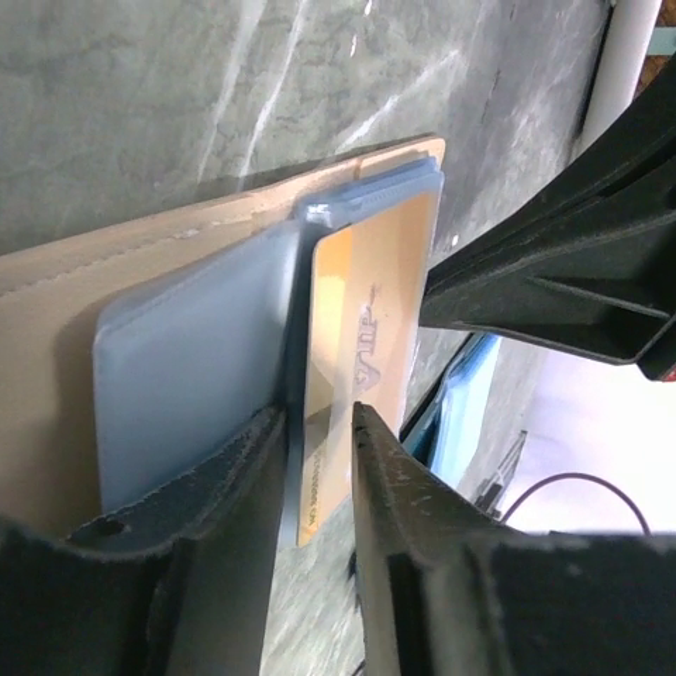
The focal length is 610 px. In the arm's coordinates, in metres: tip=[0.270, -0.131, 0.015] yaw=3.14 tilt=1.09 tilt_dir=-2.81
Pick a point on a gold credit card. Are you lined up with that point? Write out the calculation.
Gold credit card: pixel (368, 259)
Spot straight below the gripper: (314, 413)
Offset right in the picture: about 0.022 m
Offset up in the picture: about 0.032 m
Picture right, in the arm's axes = (cos(yaw), sin(yaw)) = (cos(3.14), sin(3.14)) = (-1.000, 0.002)
Picture up, in the arm's axes = (-sin(yaw), cos(yaw)) = (-0.002, -1.000)
Move = offset right * picture right + offset up * picture up = 0.022 * (-1.000, 0.002) + 0.032 * (-0.002, -1.000) = (-0.022, -0.032) m
Goal = tip + move = (0.270, -0.131) + (-0.022, -0.032) = (0.248, -0.163) m
Length of the move = sqrt((-0.022)^2 + (-0.032)^2) = 0.039 m
Lined up (within 0.02 m)? 0.039 >= 0.02, so no
